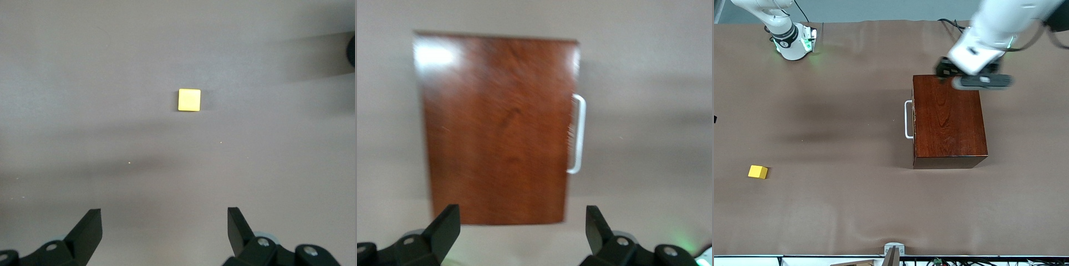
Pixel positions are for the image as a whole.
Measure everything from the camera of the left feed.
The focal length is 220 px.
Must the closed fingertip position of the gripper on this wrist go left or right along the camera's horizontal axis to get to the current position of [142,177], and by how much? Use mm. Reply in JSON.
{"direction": "left", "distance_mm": 87}

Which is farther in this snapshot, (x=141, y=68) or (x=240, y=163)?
(x=240, y=163)

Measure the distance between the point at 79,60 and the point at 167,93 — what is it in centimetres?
23.1

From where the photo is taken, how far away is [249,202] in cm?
58.1

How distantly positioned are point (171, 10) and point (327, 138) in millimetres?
504

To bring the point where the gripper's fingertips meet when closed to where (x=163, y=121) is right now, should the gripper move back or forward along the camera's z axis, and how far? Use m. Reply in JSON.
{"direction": "forward", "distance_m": 0.385}

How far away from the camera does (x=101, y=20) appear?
510 millimetres

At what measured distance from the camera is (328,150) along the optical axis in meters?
0.554

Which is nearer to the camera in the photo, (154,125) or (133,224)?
(154,125)

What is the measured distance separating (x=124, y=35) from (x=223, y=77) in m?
0.262

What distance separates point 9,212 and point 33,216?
2.68 inches

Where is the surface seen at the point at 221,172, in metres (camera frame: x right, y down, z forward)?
(0.112, 0.101, 0.568)

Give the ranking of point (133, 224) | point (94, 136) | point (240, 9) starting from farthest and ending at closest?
point (133, 224), point (94, 136), point (240, 9)

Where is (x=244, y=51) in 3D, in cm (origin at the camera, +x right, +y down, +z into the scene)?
(16.0, -19.9, 51.7)

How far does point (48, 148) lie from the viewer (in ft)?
1.851

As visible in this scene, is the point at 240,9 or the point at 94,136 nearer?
the point at 240,9

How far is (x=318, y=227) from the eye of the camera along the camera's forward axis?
0.590m

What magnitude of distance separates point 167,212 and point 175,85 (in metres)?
0.345

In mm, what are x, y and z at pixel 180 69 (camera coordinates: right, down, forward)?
(4, -157, 527)

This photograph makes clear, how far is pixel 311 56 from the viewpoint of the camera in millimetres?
517

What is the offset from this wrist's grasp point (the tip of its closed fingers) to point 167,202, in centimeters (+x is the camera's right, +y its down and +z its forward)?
(-2.1, 12.8, 42.0)

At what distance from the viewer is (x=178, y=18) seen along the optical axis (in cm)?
50.7

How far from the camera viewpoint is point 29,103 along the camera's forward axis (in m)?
0.545

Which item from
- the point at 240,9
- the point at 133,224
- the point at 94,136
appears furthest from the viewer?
the point at 133,224

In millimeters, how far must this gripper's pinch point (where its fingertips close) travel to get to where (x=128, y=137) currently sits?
414

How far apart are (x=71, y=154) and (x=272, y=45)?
57.8cm

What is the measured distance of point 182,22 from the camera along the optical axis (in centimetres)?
50.8
